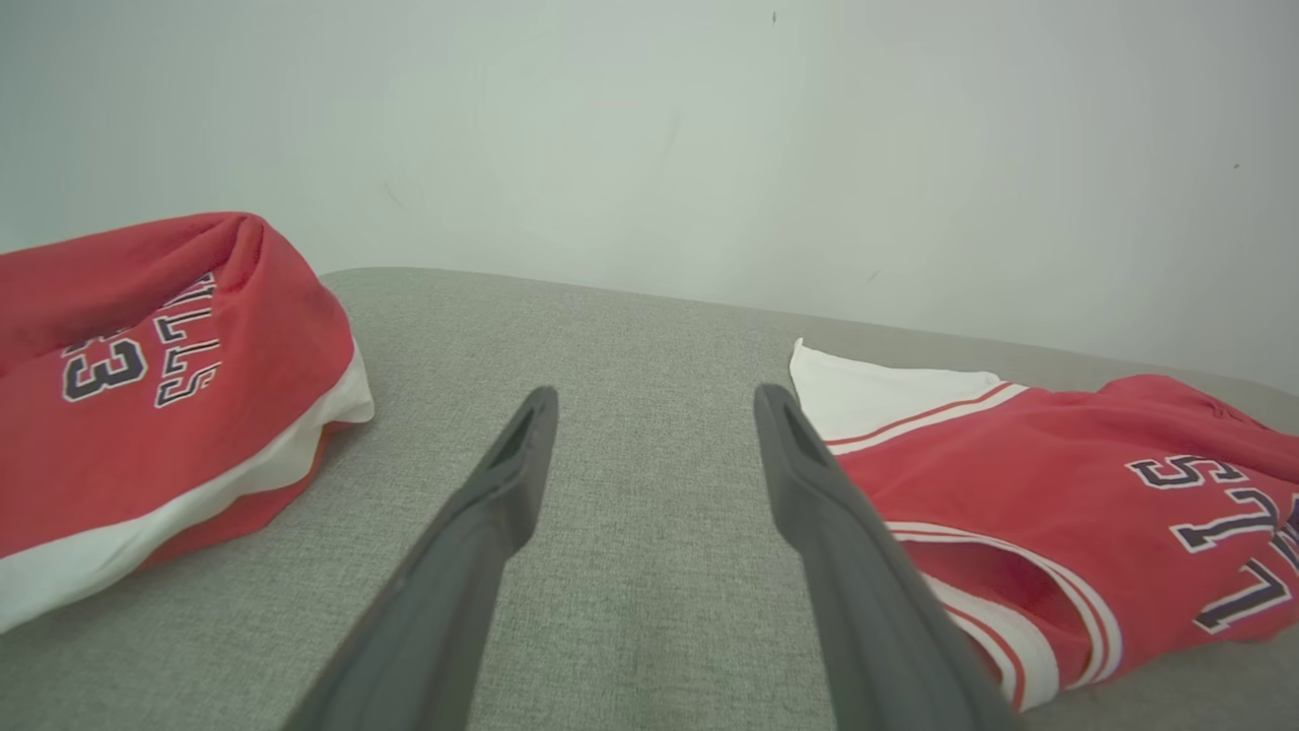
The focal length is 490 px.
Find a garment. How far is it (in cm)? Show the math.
Pixel: (183, 369)
Endpoints: (122, 228), (193, 549)
Size in pixels = sqrt((193 - 122)^2 + (549 - 228)^2) = 329 px
Physical size: about 12.9 cm
Distance = focal length * physical size / size in pixels = 490 * 12.9 / 329 = 19.2 cm
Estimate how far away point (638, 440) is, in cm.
26.3
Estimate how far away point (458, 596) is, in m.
0.064
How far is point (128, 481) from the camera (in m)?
0.164
